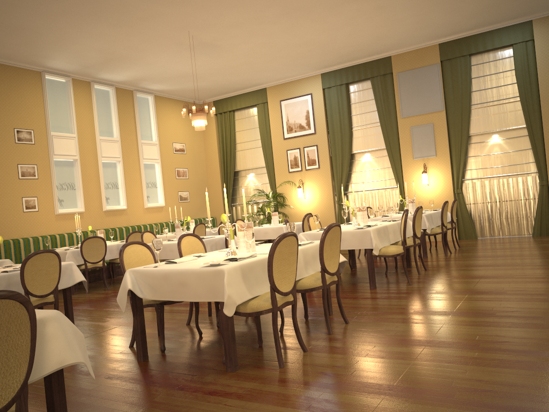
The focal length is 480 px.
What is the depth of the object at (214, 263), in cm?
355.6
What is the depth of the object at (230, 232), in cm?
442.4
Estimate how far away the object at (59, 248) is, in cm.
870.5
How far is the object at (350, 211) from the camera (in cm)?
697.8
